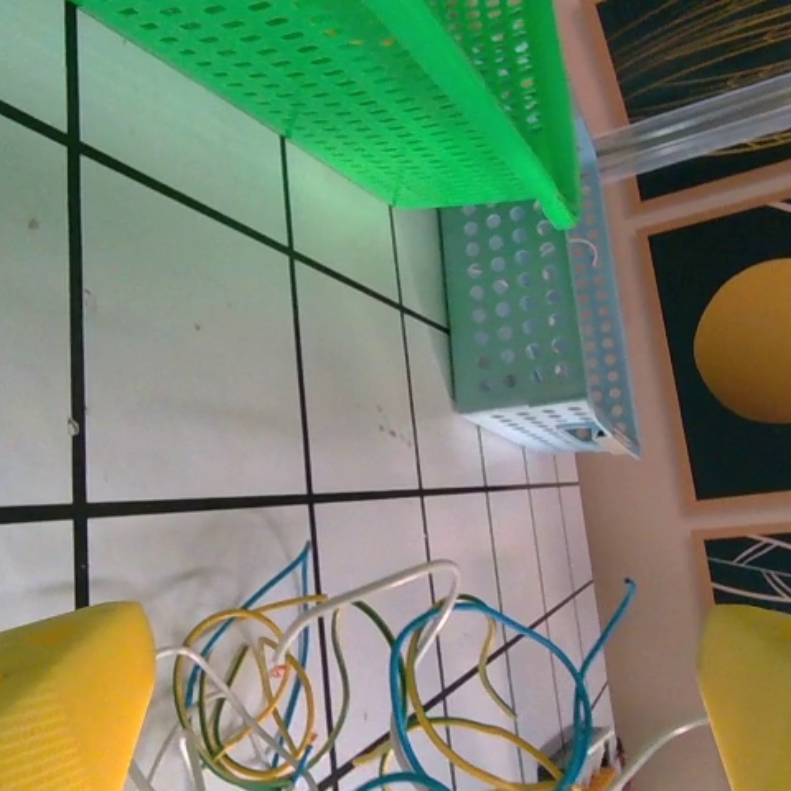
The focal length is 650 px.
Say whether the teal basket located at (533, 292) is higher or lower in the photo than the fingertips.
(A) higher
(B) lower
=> (A) higher
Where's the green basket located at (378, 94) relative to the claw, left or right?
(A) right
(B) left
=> (B) left
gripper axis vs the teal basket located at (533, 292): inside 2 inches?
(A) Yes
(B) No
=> (B) No
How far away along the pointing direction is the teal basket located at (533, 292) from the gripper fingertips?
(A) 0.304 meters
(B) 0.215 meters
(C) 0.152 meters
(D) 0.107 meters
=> (A) 0.304 meters
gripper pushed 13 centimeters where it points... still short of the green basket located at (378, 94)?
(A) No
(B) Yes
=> (B) Yes
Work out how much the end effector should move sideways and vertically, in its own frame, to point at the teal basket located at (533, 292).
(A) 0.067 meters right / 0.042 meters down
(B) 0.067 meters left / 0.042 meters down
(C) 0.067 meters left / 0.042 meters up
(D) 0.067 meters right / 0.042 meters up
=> (A) 0.067 meters right / 0.042 meters down
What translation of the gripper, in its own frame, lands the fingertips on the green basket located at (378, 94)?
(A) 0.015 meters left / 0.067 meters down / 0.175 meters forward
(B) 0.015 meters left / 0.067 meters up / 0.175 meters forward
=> (B) 0.015 meters left / 0.067 meters up / 0.175 meters forward
